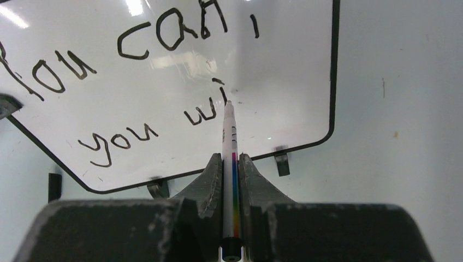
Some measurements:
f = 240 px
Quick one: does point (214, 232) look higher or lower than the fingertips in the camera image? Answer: In the camera image, point (214, 232) appears lower than the fingertips.
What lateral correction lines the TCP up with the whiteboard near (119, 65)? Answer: 9.2 cm left, approximately.
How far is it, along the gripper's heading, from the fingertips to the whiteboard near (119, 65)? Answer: 8.0 cm ahead.
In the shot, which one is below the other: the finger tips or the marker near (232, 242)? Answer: In the shot, the marker near (232, 242) is below the finger tips.
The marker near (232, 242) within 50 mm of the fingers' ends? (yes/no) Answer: no
